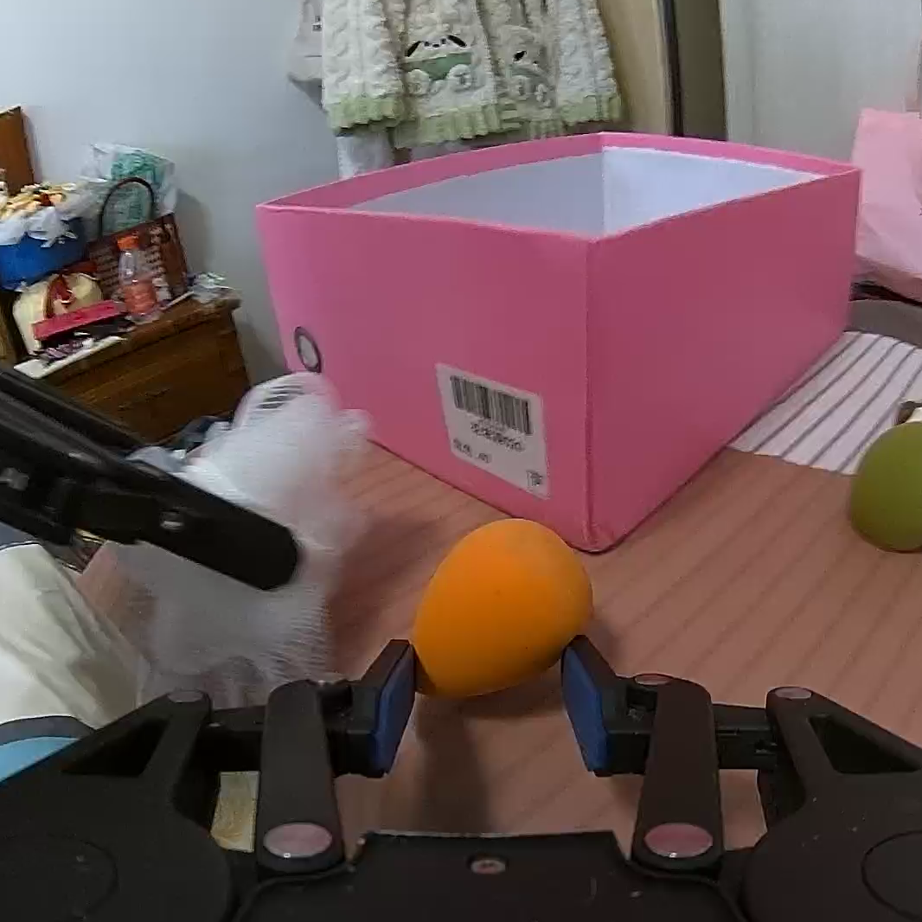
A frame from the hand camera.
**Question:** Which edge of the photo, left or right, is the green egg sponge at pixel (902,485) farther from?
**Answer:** Left.

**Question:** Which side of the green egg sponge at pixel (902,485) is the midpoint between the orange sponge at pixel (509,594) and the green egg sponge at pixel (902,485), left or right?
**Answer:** Left.

